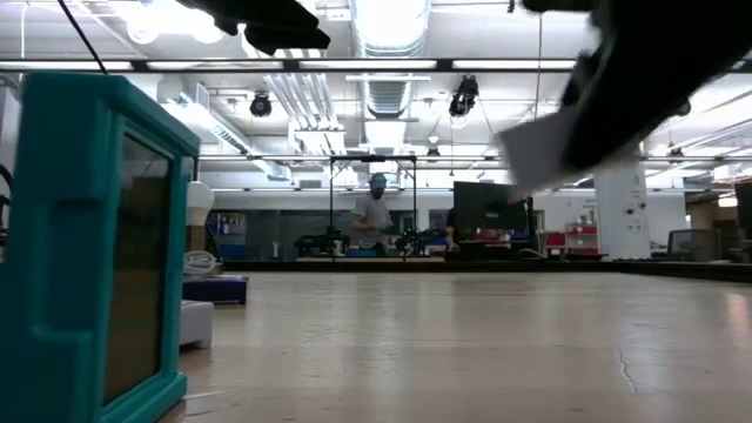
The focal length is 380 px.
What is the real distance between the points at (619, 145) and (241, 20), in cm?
28.9
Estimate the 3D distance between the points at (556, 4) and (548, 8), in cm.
0.5
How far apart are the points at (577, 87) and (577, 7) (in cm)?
5.8
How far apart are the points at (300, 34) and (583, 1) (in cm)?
25.3
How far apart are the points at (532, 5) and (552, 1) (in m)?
0.011
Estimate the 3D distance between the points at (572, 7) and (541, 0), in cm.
1.9
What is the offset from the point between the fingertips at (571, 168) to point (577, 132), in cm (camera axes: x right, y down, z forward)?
-0.2, -1.6, -1.0
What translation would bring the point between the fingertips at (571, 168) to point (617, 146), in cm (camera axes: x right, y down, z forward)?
1.3, -0.8, -1.5
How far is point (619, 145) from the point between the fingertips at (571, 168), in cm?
2.2
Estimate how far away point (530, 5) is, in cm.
23.1
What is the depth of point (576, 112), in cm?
27.9
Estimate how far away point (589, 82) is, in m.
0.210
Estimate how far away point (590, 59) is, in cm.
20.9
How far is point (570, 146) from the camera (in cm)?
18.1
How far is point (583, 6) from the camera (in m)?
0.223
